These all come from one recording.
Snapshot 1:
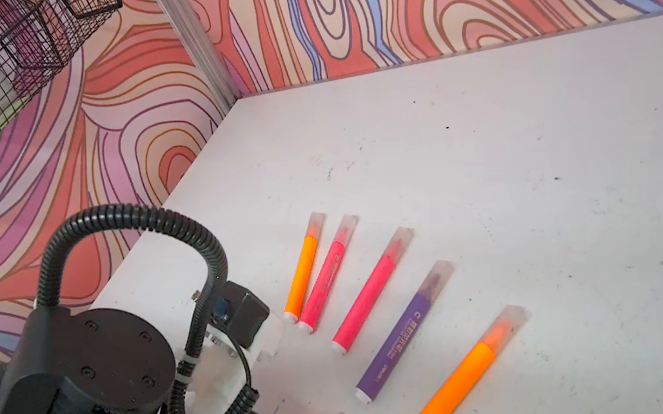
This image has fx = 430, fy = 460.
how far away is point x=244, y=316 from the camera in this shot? approx. 271 mm
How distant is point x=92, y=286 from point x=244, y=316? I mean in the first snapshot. approx. 512 mm
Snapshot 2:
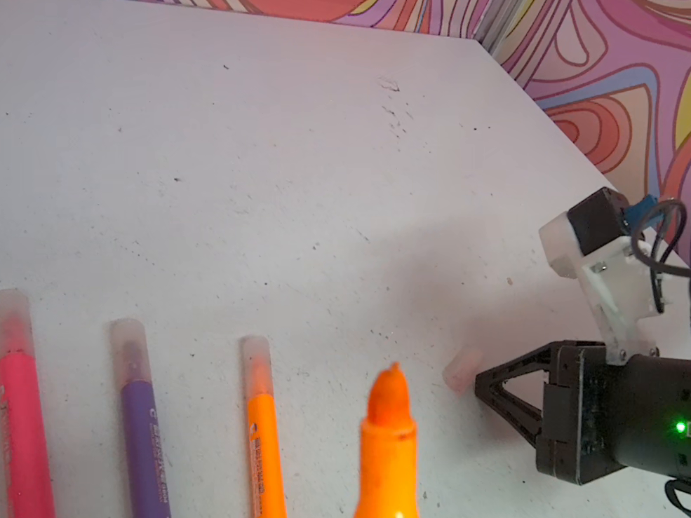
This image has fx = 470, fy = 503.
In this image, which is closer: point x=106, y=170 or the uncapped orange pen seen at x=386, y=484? the uncapped orange pen seen at x=386, y=484
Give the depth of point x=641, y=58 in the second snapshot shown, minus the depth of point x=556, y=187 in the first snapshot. 219 mm
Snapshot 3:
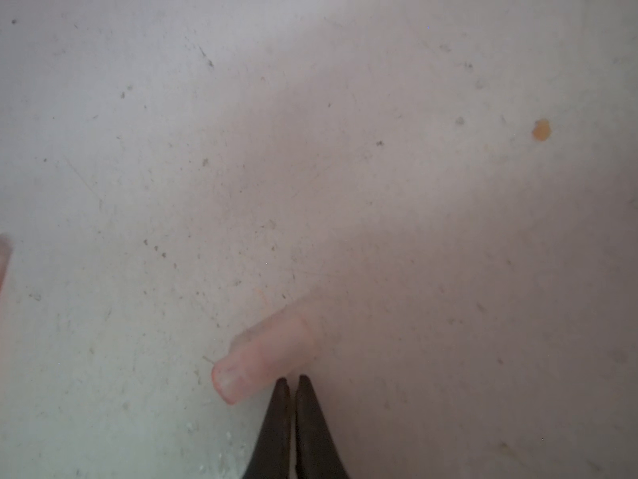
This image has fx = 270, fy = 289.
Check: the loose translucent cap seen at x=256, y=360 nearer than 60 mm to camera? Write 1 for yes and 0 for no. 0
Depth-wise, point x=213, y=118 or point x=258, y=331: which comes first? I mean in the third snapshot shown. point x=258, y=331
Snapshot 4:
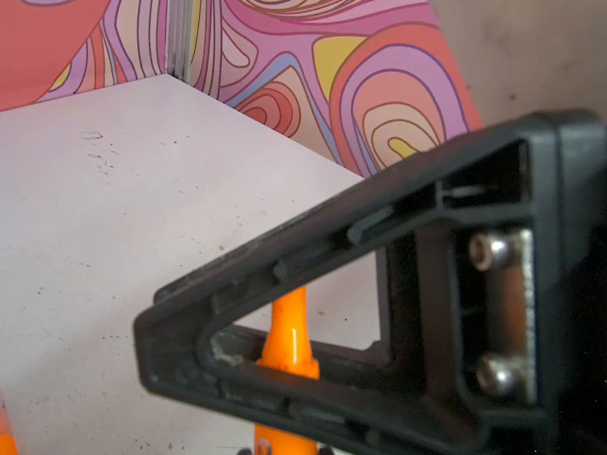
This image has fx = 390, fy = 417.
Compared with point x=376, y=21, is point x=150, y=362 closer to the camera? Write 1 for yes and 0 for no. 1
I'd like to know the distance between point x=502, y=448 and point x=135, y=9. approx. 835 mm
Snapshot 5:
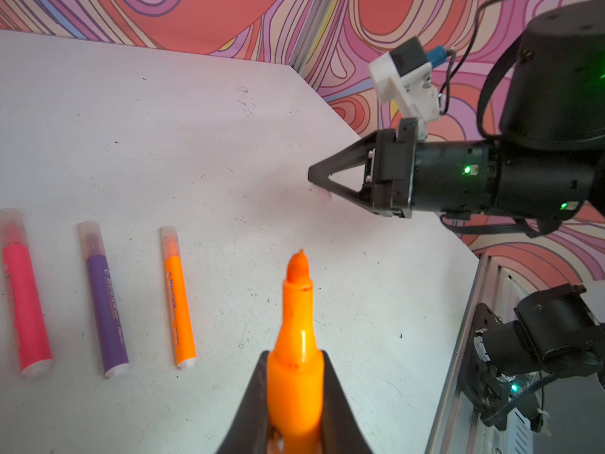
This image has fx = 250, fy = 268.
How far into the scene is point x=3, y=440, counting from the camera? approx. 147 mm
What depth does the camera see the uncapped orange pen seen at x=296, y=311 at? approx. 69 mm
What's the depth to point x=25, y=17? approx. 351 mm
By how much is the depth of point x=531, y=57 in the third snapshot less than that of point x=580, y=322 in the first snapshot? 229 mm
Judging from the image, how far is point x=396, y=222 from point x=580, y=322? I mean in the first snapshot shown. approx. 183 mm
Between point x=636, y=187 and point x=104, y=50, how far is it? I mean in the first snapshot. approx. 716 mm
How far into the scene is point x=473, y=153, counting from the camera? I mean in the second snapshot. approx. 547 mm
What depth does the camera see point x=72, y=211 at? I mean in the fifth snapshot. approx. 237 mm
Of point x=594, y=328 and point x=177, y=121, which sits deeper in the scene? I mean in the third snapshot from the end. point x=177, y=121
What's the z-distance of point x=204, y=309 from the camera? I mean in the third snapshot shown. approx. 111 mm
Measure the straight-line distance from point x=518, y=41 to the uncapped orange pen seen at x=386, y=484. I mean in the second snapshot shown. approx. 871 mm
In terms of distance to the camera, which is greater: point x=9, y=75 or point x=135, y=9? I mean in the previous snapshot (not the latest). point x=135, y=9
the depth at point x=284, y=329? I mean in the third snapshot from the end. approx. 107 mm
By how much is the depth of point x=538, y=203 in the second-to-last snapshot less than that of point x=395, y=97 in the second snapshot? 499 mm
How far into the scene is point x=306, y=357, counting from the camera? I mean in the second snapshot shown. approx. 299 mm
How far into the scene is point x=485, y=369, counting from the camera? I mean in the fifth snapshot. approx. 371 mm
